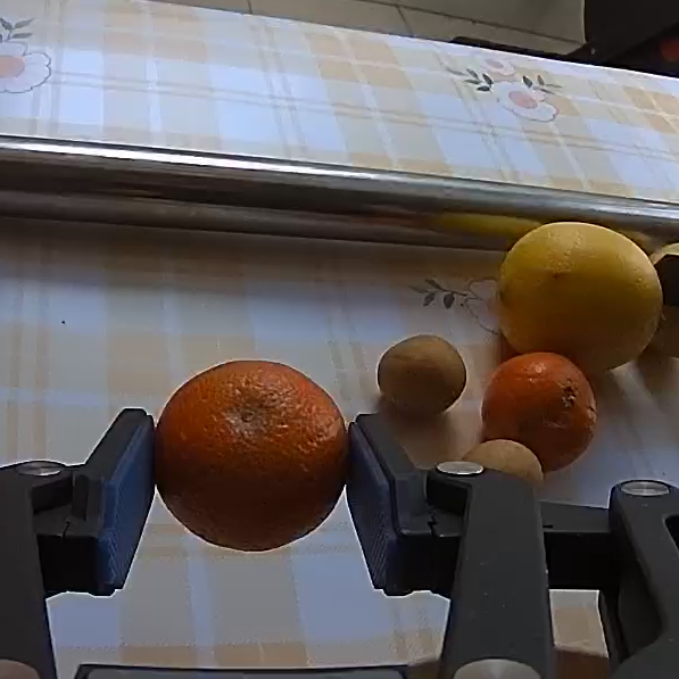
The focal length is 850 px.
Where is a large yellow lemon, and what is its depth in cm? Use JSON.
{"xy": [580, 295], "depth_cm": 27.0}
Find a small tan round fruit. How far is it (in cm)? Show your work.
Position in the image: (422, 372)
Opposite edges: (421, 334), (421, 415)
Size in pixels = 415 - 334 = 81 px
Physical size ≈ 2.6 cm
Depth = focal length × physical size / size in pixels = 850 × 2.6 / 81 = 27.3 cm
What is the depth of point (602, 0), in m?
1.33
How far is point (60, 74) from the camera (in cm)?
35.9
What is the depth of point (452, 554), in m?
0.10
